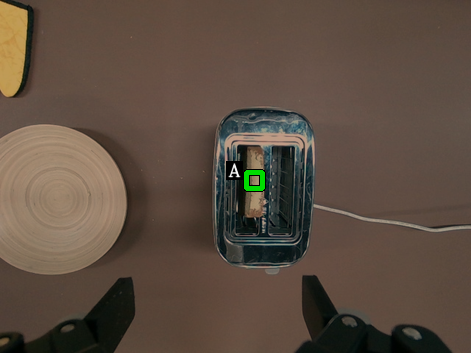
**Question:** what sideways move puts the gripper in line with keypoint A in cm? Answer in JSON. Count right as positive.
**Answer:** {"right_cm": 3.8}

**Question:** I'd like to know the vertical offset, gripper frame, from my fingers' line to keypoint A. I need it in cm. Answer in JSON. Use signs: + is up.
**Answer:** {"up_cm": 2.5}

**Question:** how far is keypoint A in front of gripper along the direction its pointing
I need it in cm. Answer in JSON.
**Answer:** {"estimate_cm": 26.2}

